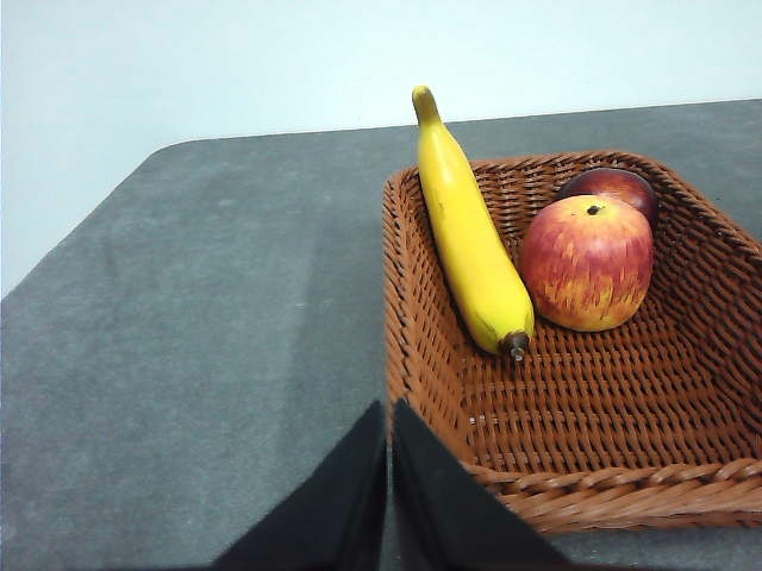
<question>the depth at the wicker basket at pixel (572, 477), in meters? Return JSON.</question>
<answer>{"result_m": 0.175}</answer>
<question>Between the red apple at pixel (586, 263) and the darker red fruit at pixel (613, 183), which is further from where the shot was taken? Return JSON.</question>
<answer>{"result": "darker red fruit"}</answer>
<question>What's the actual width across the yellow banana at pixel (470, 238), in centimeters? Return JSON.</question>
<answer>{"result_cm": 3.6}</answer>
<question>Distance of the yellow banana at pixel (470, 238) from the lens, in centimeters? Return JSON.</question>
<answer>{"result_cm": 31.6}</answer>
